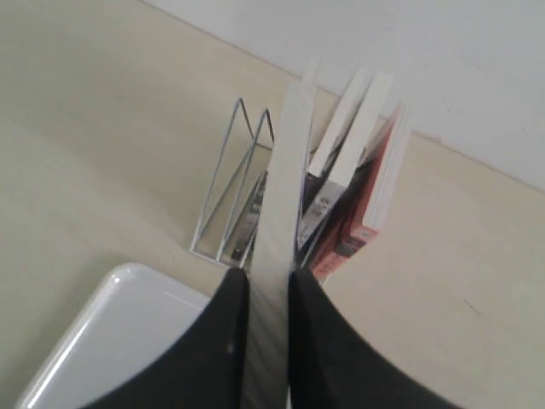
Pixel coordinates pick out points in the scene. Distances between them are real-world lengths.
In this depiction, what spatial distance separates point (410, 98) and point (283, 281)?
569 millimetres

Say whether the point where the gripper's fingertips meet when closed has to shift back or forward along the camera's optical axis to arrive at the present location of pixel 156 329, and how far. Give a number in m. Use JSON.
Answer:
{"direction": "forward", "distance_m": 0.332}

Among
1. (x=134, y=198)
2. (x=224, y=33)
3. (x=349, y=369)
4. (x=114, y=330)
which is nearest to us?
(x=349, y=369)

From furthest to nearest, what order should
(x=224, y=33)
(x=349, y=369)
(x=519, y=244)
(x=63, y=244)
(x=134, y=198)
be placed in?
(x=224, y=33), (x=519, y=244), (x=134, y=198), (x=63, y=244), (x=349, y=369)

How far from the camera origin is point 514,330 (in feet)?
1.711

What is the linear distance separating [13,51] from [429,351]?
2.310 feet

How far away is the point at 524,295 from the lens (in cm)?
54.9

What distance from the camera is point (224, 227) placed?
53.2 centimetres

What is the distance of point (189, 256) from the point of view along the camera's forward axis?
506 mm

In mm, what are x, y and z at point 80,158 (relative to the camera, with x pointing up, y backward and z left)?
(38, -554, 250)

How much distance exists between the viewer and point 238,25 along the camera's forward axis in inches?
26.20

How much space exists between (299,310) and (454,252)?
53.1 centimetres

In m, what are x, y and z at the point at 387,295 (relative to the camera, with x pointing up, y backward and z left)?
(-0.133, -0.520, -0.143)

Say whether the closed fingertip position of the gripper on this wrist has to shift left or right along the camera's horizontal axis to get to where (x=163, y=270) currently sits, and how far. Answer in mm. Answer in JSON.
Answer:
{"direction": "left", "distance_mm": 125}

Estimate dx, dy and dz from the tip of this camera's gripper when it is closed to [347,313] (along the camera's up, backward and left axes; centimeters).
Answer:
(-11.9, -38.1, -9.2)

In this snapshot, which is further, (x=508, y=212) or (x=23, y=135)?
(x=508, y=212)

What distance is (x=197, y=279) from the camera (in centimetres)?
49.1

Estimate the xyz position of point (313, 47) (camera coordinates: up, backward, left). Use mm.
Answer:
(209, -630, -64)

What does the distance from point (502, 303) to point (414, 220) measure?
0.147m

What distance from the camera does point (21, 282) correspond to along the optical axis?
0.464 meters

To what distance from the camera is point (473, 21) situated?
0.498m

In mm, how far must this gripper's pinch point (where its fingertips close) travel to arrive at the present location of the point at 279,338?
18

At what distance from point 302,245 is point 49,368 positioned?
283mm

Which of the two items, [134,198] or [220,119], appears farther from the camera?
[220,119]

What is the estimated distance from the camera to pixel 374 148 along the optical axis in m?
0.424

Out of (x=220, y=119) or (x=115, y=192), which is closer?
(x=115, y=192)

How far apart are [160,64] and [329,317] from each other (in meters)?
0.639
